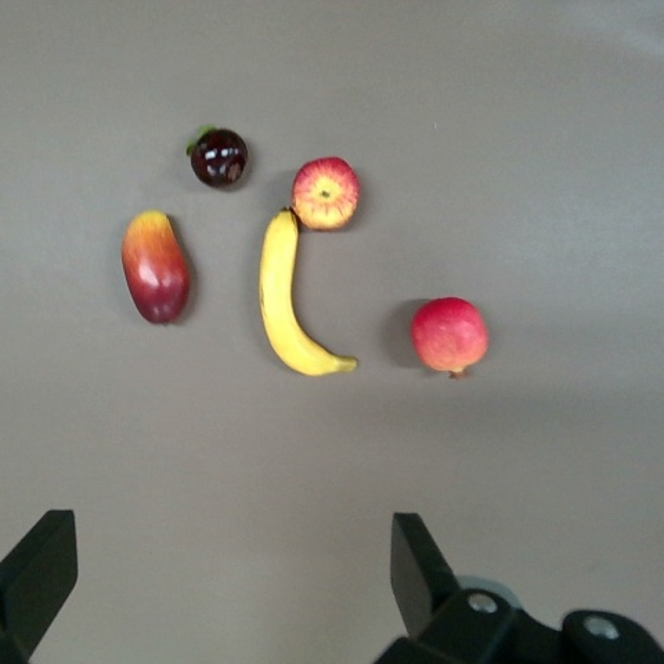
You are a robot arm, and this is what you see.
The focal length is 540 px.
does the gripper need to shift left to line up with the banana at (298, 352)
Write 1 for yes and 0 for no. 0
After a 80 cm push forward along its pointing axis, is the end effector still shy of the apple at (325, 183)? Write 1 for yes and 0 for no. 0
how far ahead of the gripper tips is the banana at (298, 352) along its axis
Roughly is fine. About 0.42 m
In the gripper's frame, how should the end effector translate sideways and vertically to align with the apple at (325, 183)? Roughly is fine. Right: 0.07 m and up: 0.18 m
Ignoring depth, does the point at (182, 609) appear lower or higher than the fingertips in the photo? Lower
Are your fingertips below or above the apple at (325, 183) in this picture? Below
